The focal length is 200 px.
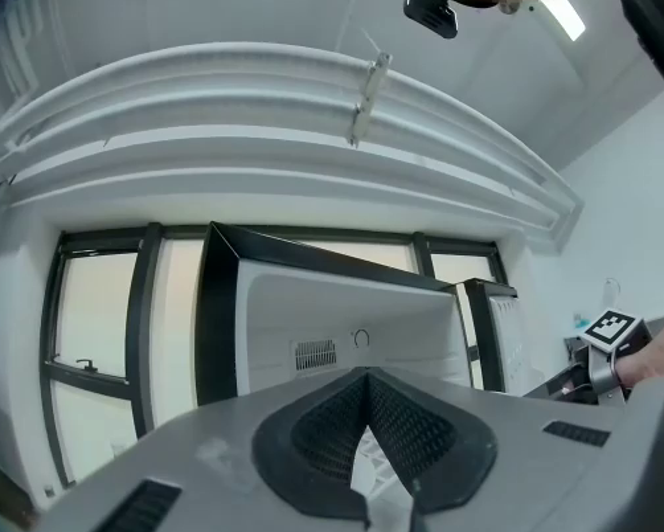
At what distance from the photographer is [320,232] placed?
118.3 cm

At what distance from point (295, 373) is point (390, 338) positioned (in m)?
0.227

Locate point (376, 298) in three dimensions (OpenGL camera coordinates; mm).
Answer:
(52, -38, -229)

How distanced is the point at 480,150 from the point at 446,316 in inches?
43.18

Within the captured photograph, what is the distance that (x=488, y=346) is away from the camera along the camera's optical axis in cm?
28.0

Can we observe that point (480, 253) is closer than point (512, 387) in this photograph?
No

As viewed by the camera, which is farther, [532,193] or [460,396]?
[532,193]

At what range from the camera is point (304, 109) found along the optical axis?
695 millimetres

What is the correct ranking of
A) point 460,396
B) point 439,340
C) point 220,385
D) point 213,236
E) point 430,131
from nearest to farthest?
point 460,396 < point 220,385 < point 213,236 < point 439,340 < point 430,131

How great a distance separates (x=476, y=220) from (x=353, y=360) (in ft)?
4.396

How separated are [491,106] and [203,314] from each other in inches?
99.95

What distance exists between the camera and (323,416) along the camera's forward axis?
0.072 m

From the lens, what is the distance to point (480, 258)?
142.9 cm

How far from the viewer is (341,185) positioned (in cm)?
99.3

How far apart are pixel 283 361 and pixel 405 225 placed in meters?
1.131

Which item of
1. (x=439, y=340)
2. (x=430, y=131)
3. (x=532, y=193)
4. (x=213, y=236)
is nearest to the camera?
(x=213, y=236)

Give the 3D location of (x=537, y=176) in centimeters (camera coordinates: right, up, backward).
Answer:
(154.1, 71.4, -98.6)

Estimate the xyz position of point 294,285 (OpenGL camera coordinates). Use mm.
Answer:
(-29, -15, -154)

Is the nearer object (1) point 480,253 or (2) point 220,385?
(2) point 220,385

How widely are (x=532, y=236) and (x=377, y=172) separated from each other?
1632 millimetres

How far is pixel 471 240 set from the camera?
4.664ft

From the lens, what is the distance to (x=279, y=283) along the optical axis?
5.74 inches

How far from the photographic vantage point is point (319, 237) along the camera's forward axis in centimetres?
117.6
